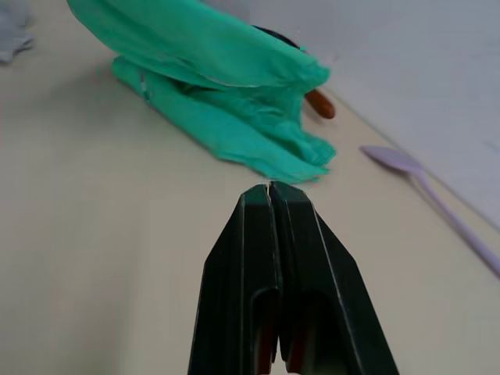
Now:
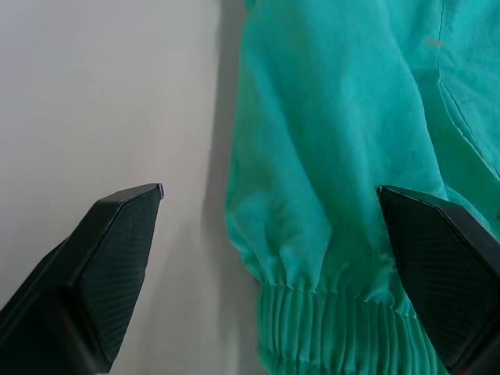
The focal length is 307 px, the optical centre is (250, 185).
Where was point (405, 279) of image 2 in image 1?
on the gripper
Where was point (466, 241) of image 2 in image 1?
on the gripper
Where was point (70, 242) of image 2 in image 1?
on the gripper
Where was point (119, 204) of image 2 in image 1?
on the gripper
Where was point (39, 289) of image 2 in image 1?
on the gripper
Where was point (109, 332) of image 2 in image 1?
on the gripper
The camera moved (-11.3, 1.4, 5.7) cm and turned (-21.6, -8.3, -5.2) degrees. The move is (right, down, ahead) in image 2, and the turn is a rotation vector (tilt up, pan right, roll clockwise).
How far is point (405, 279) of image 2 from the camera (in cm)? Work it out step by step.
Match in image 1: it moves with the camera, so can't triangulate
Depth ≈ 7.9 cm
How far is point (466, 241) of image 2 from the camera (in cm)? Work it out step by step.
Match in image 1: it moves with the camera, so can't triangulate
Depth ≈ 6.2 cm
